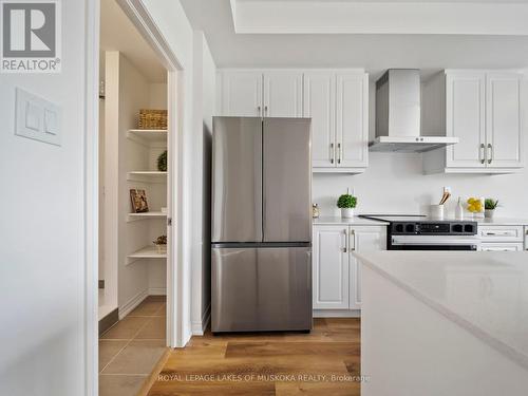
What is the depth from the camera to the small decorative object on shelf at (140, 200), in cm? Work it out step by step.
Opposite edges: (139, 189), (139, 213)
Physical size across the line of sight ≈ 24.9 cm
Size in the image = 213 − 189 = 24 px
Focal length ≈ 300 px
Depth = focal length × physical size ÷ size in the image = 300 × 24.9 ÷ 24 = 311.2 cm
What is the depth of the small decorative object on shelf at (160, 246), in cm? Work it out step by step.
Opposite edges: (161, 235), (161, 254)
Physical size across the line of sight ≈ 20.6 cm
Size in the image = 254 − 235 = 19 px
Depth = focal length × physical size ÷ size in the image = 300 × 20.6 ÷ 19 = 325.3 cm
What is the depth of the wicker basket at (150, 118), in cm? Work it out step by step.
Opposite edges: (138, 119), (167, 119)
Physical size across the line of sight ≈ 29.8 cm
Size in the image = 167 − 138 = 29 px
Depth = focal length × physical size ÷ size in the image = 300 × 29.8 ÷ 29 = 308.3 cm
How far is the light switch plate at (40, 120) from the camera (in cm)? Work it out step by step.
Opposite edges: (15, 88), (60, 145)
Physical size across the line of sight ≈ 19.7 cm
Size in the image = √((60 − 15)² + (145 − 88)²) = 73 px
Depth = focal length × physical size ÷ size in the image = 300 × 19.7 ÷ 73 = 81.0 cm
